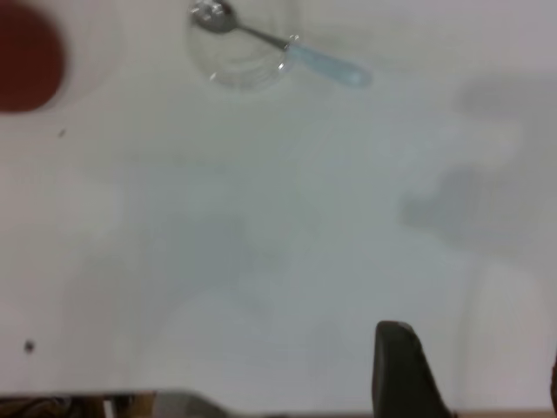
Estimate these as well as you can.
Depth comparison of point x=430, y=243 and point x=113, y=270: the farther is point x=113, y=270.
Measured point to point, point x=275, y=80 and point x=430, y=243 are seventeen centimetres apart.
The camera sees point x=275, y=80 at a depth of forty centimetres.
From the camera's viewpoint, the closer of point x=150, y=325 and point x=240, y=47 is point x=240, y=47.
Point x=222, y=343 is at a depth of forty-five centimetres.
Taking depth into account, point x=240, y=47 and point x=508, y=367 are thirty-one centimetres apart.
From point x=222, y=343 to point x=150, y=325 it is seven centimetres.
